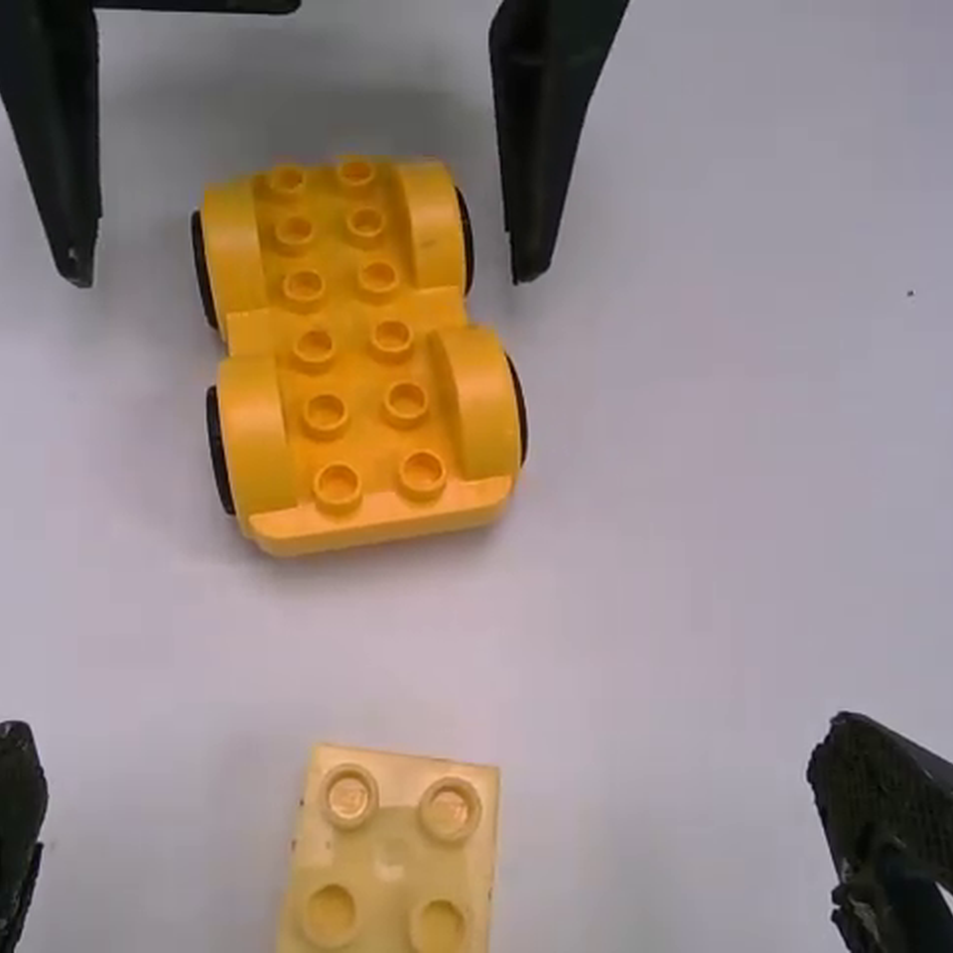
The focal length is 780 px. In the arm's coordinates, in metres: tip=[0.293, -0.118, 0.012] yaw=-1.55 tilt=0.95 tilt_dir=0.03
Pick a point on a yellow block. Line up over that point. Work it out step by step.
Yellow block: at (392, 868)
Spot straight below the gripper: (419, 795)
Error right in the picture ≈ -0.004 m
Error up in the picture ≈ -0.011 m
Picture right, in the arm's axes = (cos(yaw), sin(yaw)) = (cos(-1.55), sin(-1.55)) = (0.021, -1.000)
Picture up, in the arm's axes = (-sin(yaw), cos(yaw)) = (1.000, 0.021)
Move = error right * picture right + error up * picture up = -0.004 * (0.021, -1.000) + (-0.011) * (1.000, 0.021) = (-0.011, 0.004) m
Goal = tip + move = (0.293, -0.118) + (-0.011, 0.004) = (0.282, -0.114) m
Length of the move = sqrt((-0.011)^2 + 0.004^2) = 0.012 m
Lined up before the move (within 0.02 m)? 0.012 < 0.02, so yes
